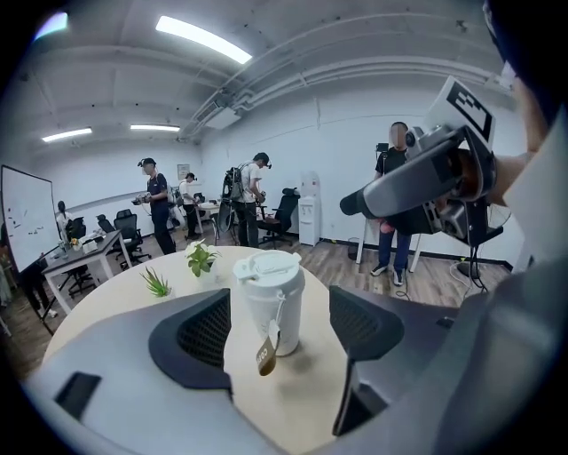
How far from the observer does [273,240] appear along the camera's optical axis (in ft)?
7.998

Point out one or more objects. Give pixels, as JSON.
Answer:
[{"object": "brown tag", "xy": [266, 355]}]

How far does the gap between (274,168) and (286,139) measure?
628mm

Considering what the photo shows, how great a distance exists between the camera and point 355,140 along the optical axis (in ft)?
5.742

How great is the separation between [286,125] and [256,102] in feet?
2.569

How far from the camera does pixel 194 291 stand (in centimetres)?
35.3

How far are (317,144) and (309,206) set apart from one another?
111.0 centimetres

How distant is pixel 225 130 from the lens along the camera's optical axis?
3.172 m

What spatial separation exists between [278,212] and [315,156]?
1.184 m

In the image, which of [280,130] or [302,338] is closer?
[302,338]

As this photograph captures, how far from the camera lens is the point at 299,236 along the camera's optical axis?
94.77 inches

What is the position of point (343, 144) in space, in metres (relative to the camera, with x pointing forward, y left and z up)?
(1.857, -0.985, 1.304)

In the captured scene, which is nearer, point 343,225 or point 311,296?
point 311,296

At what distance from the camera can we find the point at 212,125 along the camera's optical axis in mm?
2778

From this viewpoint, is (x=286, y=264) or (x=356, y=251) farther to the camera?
(x=356, y=251)

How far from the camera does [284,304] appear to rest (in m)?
0.133

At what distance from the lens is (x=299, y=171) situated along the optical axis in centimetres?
237.0

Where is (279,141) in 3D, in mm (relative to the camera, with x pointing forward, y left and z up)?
(2439, 73, 1683)
